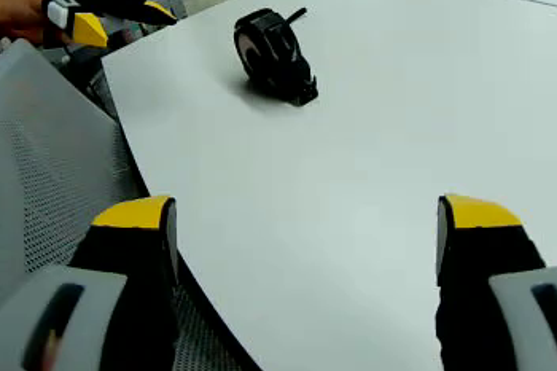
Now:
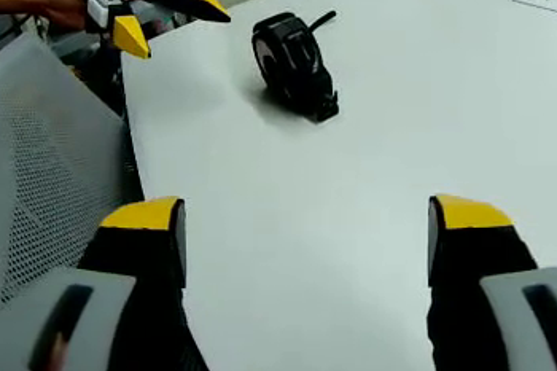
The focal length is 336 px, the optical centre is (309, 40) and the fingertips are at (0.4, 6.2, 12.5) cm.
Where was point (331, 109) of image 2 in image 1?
[312, 93]
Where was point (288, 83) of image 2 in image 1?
[271, 73]
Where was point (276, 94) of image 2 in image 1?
[259, 85]
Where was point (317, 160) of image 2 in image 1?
[303, 148]
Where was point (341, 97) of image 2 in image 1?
[319, 84]
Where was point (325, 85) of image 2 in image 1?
[304, 72]
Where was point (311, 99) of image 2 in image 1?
[292, 86]
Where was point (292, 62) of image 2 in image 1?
[273, 53]
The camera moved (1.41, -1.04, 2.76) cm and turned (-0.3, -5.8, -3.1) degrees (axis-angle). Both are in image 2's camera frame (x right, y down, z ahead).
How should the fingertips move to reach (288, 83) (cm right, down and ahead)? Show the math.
Match in image 1: (271, 73)
Lens distortion: small
Corrected for the turn = (271, 73) rotated by (0.3, 5.8, 3.1) degrees = (304, 70)
Shift in x = 304 - 288 = 16 px
Pixels from centre = 304 - 309 = -5 px
Depth = (focal length × move right - pixels from centre × move ahead) / shift = (336 × 1.41 - (-5) × 2.76) / 16 = (473.76 - (-13.8)) / 16 = 487.56 / 16 = 30.5 cm
Right of the camera = (x - centre x) × depth / focal length = (288 - 309) × 30.5 / 336 = -1.9 cm
Down from the camera = (y - centre y) × depth / focal length = (83 - 40) × 30.5 / 336 = 3.9 cm
From the fingertips = (right, down, depth) - fingertips = (-1.9, 3.9, 30.5) - (0.4, 6.2, 12.5) = (-2.3, -2.3, 18.0) cm
Would closing now pinch that exact spot? no
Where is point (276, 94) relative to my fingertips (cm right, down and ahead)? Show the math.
Match in image 1: (259, 85)
Lens distortion: small
Corrected for the turn = (259, 85) rotated by (0.3, 5.8, 3.1) degrees = (291, 81)
Shift in x = 291 - 276 = 15 px
Pixels from centre = 291 - 309 = -18 px
Depth = (focal length × move right - pixels from centre × move ahead) / shift = (336 × 1.41 - (-18) × 2.76) / 15 = (473.76 - (-49.68)) / 15 = 523.44 / 15 = 34.9 cm
Right of the camera = (x - centre x) × depth / focal length = (276 - 309) × 34.9 / 336 = -3.4 cm
Down from the camera = (y - centre y) × depth / focal length = (94 - 40) × 34.9 / 336 = 5.6 cm
From the fingertips = (right, down, depth) - fingertips = (-3.4, 5.6, 34.9) - (0.4, 6.2, 12.5) = (-3.8, -0.6, 22.4) cm
Would closing now pinch that exact spot? no
